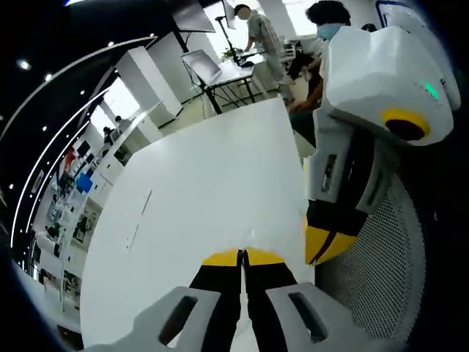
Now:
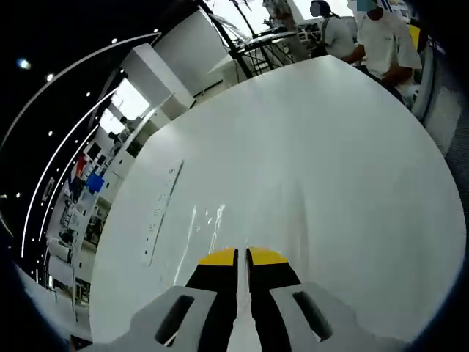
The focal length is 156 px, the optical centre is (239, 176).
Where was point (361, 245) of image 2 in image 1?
[165, 237]
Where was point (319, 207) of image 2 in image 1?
[156, 208]
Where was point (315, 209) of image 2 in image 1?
[154, 209]
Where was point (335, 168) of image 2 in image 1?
[175, 190]
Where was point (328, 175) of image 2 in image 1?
[169, 193]
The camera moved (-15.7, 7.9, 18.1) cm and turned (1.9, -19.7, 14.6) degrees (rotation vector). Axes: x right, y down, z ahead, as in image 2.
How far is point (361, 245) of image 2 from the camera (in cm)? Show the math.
Match in image 1: (165, 237)
Lens distortion: too large to triangulate
Estimated depth ≈ 12.5 cm
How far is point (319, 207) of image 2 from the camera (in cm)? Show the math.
Match in image 1: (156, 208)
Lens distortion: too large to triangulate
Estimated depth ≈ 18.5 cm
